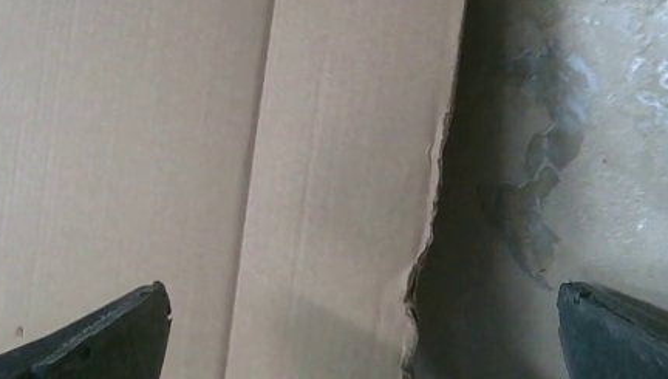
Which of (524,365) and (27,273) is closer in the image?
(524,365)

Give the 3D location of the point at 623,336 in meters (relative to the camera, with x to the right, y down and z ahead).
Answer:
(0.047, 0.024, 0.108)

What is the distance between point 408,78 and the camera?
0.151m

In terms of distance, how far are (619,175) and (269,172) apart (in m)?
0.089

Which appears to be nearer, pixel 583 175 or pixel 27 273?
pixel 583 175

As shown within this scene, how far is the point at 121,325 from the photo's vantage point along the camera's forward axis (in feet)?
0.389

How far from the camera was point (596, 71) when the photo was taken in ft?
0.460

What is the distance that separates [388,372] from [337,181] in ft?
0.153

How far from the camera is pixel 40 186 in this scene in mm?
236

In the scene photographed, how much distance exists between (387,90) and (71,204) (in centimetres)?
12.8

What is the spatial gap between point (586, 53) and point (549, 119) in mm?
19

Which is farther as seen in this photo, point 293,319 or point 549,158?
point 293,319

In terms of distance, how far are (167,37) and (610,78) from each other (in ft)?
0.431

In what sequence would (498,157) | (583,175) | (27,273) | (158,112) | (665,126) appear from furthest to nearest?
(27,273) > (158,112) > (498,157) > (583,175) > (665,126)

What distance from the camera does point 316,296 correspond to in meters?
0.173

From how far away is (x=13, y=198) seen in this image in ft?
0.798

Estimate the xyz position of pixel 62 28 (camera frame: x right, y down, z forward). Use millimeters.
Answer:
(-91, -54, 227)

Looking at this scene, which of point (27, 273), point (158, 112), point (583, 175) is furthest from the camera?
point (27, 273)

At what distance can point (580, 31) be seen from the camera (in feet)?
0.465

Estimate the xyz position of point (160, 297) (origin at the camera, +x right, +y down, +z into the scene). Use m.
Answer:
(-0.035, 0.022, 0.138)

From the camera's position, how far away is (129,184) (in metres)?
0.217

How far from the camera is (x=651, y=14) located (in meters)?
0.125

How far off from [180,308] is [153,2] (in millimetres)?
94
